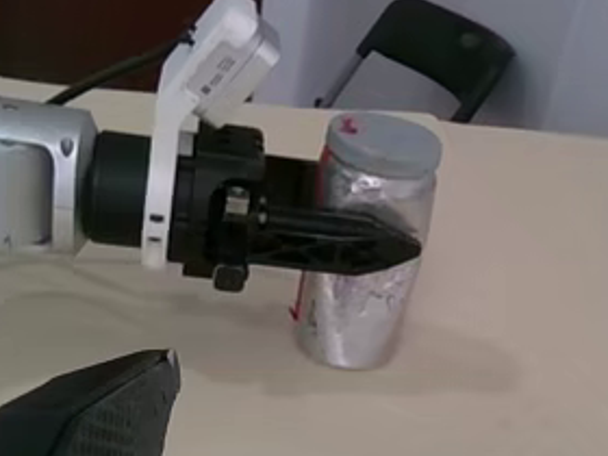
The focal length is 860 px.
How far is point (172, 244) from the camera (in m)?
0.341
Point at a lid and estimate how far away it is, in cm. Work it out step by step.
Pixel: (387, 146)
Endpoints: (329, 134), (440, 156)
Size in the image = √((440 − 329)² + (156 − 134)²) = 113 px
Real size ≈ 4.8 cm
Depth = focal length × real size ÷ size in the image = 860 × 4.8 ÷ 113 = 36.5 cm
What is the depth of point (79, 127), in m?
0.332
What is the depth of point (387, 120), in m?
0.378
